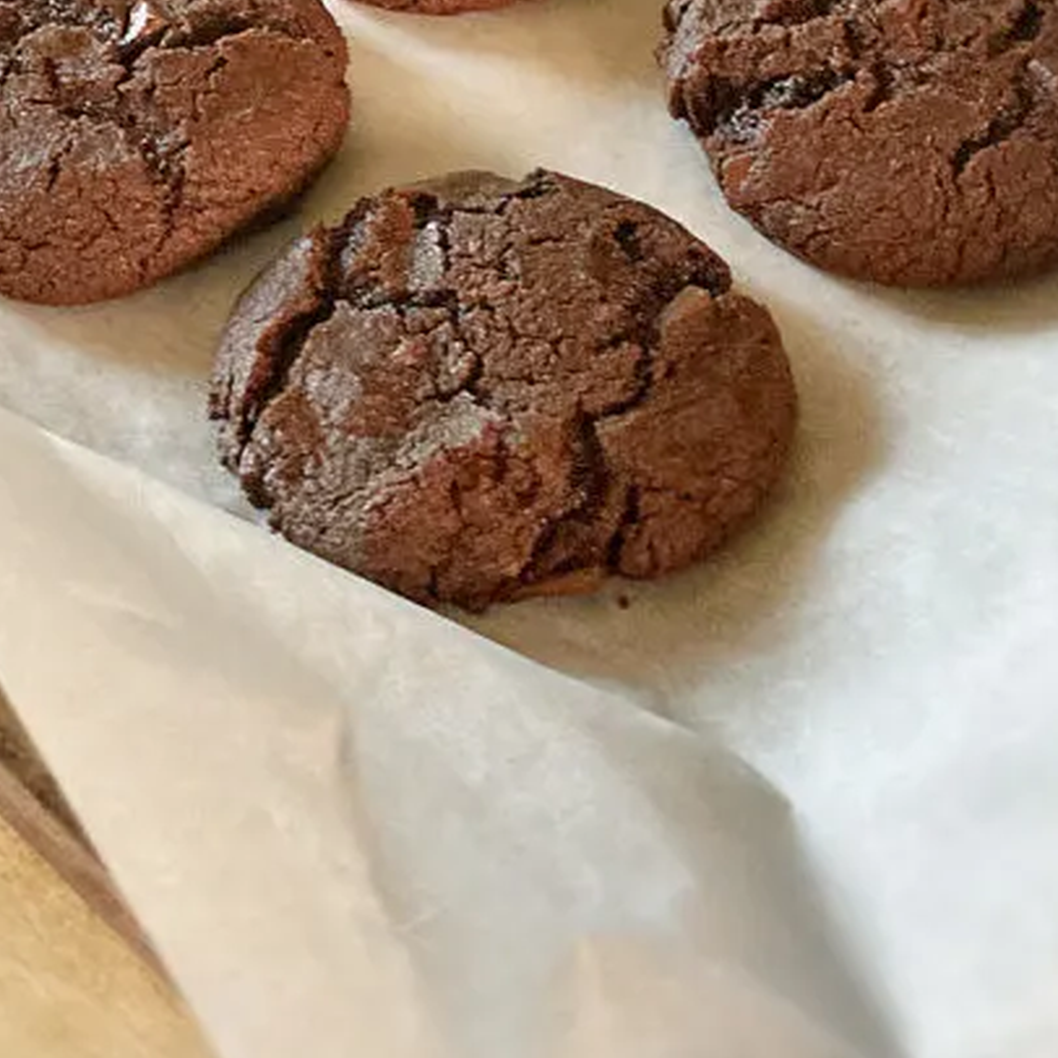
[request] Measure the width of the cracked cookie at pixel [501, 392] from the image. Give it in cm.
[reply] 6.4
[request] Where along the depth axis is the cracked cookie at pixel [501, 392], counting from the camera (cm)?
[reply] 35.6
